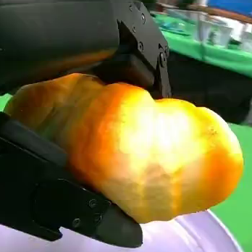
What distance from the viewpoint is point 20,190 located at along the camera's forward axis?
8.5cm

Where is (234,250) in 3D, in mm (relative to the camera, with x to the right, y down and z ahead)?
(75, 87, 194)

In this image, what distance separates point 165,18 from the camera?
1036mm

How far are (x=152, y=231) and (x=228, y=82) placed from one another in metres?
0.70

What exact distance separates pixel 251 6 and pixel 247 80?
0.22 metres

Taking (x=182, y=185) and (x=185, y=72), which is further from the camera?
(x=185, y=72)

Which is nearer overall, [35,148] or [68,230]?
[35,148]

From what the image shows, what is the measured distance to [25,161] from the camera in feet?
0.28

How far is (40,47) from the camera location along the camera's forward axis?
0.07 metres

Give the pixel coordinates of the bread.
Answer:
[143,153]

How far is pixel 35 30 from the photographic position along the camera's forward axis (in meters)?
0.07

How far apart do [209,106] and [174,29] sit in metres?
0.26

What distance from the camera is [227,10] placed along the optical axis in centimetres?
86.3

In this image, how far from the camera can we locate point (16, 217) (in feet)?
0.28

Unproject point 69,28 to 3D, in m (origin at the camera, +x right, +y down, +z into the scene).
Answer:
(-0.014, -0.025, 0.073)

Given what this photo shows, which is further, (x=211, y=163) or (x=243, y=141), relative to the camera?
(x=243, y=141)

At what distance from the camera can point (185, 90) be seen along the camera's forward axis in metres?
0.85
